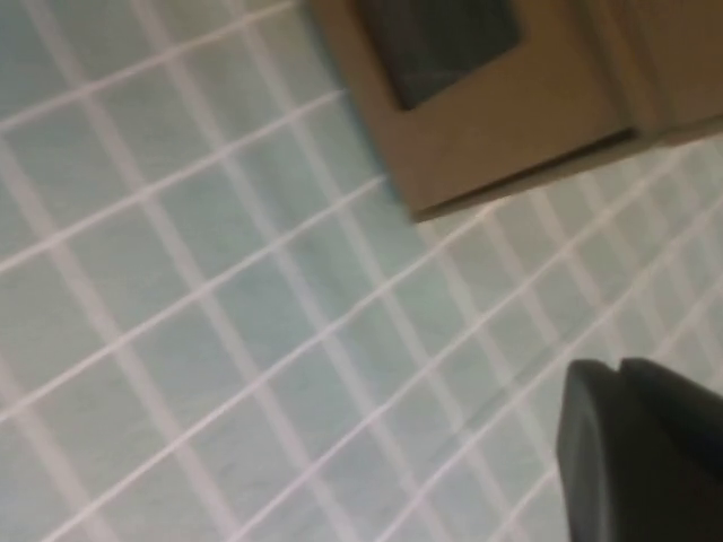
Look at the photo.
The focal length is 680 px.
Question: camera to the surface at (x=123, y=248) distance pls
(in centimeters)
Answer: 28.6

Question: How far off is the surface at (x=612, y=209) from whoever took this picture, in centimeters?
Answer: 43.6

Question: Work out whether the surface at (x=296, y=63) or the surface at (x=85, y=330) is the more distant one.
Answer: surface at (x=296, y=63)

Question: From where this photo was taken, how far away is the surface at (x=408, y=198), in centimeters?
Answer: 34.5

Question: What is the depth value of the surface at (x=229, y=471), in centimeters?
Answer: 29.5

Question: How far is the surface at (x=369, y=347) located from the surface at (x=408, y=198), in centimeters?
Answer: 7.8

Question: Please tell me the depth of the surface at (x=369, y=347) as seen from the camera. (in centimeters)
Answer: 33.7

